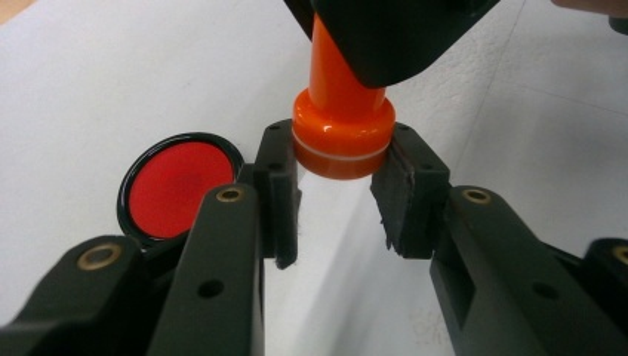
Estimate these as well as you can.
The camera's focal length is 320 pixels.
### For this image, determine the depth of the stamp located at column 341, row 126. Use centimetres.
About 8 centimetres

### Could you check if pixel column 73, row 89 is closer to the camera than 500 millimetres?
Yes

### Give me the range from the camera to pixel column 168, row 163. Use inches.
About 7 inches

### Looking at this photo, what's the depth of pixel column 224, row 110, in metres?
About 0.21 metres

